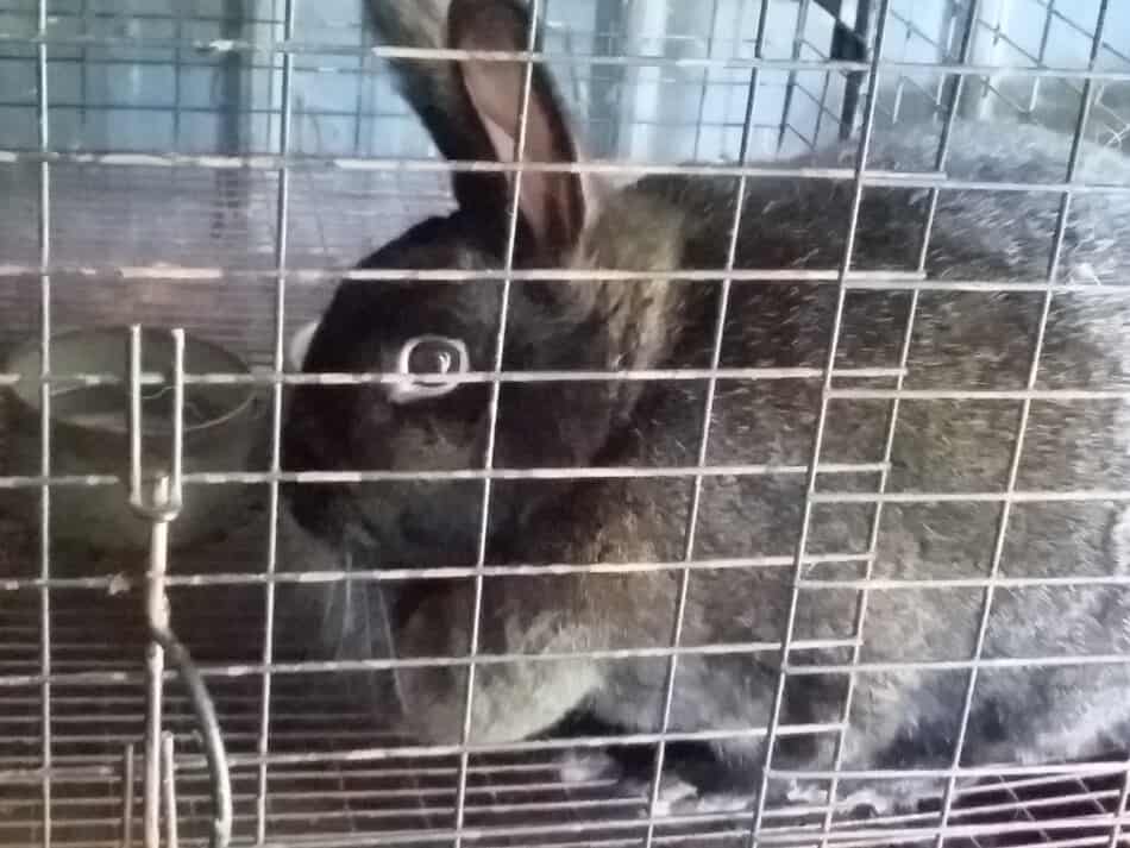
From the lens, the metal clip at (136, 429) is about 575 mm away.
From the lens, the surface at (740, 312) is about 760 mm away.
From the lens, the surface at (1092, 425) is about 778 mm away.
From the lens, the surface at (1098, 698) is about 803 mm away.
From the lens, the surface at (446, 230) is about 742 mm away.
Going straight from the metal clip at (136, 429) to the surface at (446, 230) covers 189 mm.
